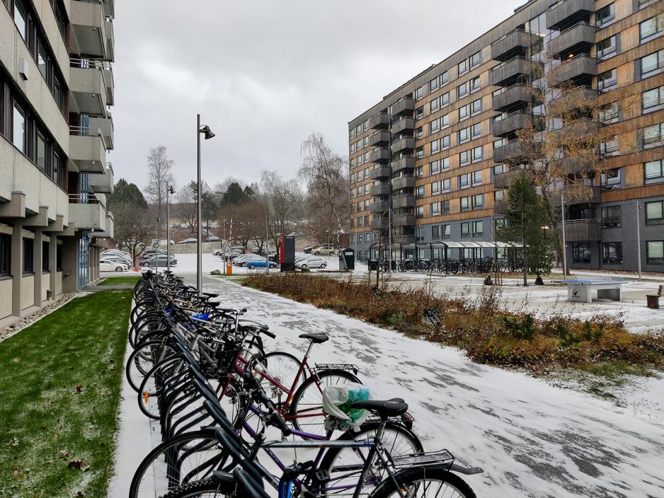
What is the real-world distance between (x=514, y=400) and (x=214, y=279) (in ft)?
93.1

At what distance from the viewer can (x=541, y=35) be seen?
42906 millimetres

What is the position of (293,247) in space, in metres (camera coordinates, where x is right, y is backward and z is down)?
(-3.45, -41.22, -0.16)

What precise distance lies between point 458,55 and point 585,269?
28.9 metres

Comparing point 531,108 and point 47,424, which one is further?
point 531,108

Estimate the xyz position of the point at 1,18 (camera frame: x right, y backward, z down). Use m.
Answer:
(-7.11, -9.90, -4.96)

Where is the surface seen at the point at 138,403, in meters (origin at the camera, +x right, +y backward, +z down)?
(-2.29, -5.46, 1.83)

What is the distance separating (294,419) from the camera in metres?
4.32

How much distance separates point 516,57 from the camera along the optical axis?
4344cm

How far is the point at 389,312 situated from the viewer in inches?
469

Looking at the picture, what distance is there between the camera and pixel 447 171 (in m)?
55.2

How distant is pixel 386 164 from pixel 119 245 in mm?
44250

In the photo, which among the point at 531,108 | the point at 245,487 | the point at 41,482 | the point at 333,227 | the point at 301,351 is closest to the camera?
the point at 245,487

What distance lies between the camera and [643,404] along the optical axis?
18.9 ft

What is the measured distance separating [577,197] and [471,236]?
49.5 ft

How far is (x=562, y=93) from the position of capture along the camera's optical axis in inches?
1436

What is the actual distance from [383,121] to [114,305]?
183 feet

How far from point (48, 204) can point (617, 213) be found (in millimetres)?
38703

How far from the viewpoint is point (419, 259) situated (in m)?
49.8

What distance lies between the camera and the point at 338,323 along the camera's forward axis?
1185 cm

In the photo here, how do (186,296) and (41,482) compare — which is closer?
(41,482)

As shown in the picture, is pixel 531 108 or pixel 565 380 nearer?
pixel 565 380

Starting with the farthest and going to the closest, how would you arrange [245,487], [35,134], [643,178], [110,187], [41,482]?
[643,178]
[110,187]
[35,134]
[41,482]
[245,487]
